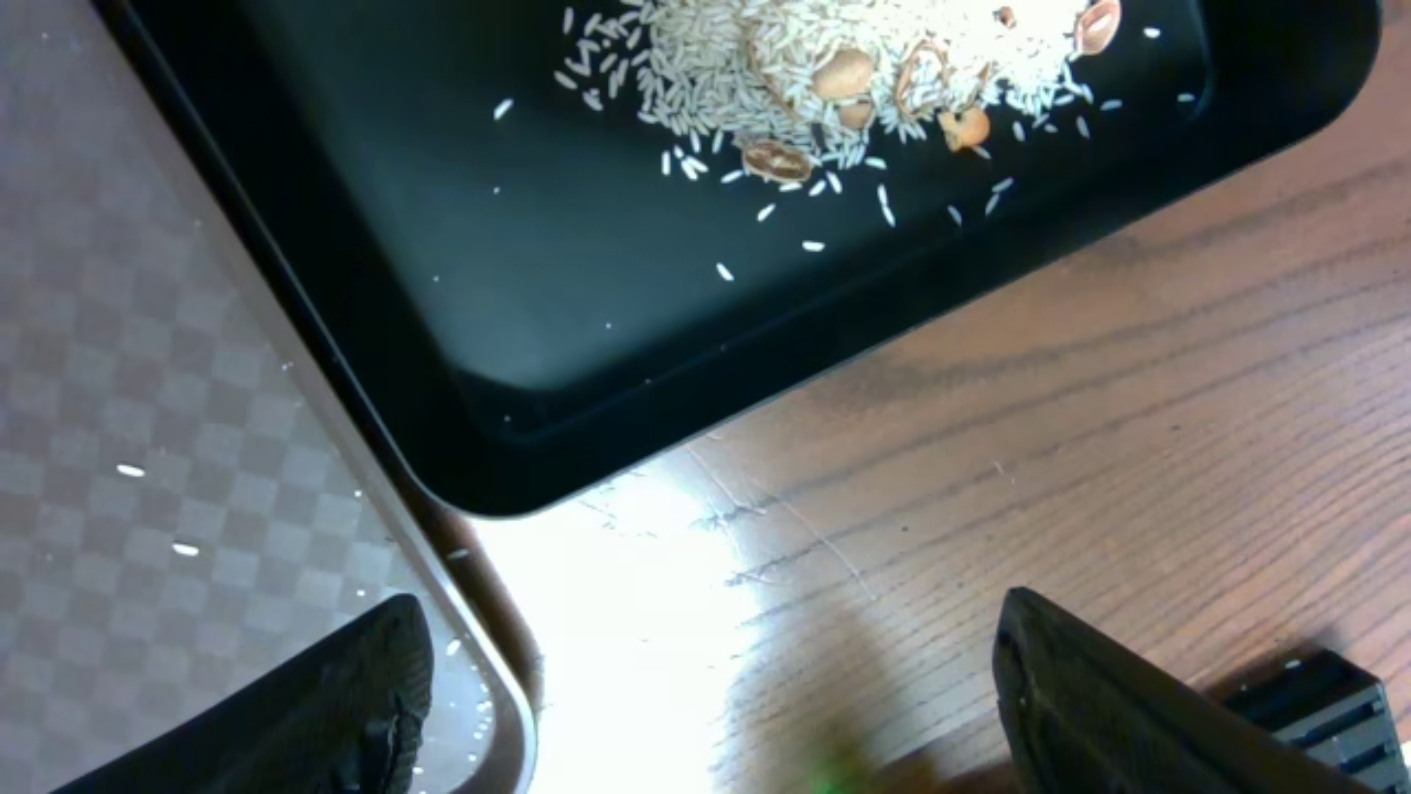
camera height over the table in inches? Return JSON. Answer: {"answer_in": 8.6}
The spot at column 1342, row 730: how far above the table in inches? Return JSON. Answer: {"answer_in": 0.6}
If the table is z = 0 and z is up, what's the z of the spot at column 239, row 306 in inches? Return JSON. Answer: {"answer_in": 0.0}
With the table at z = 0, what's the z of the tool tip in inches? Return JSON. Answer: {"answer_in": 5.3}
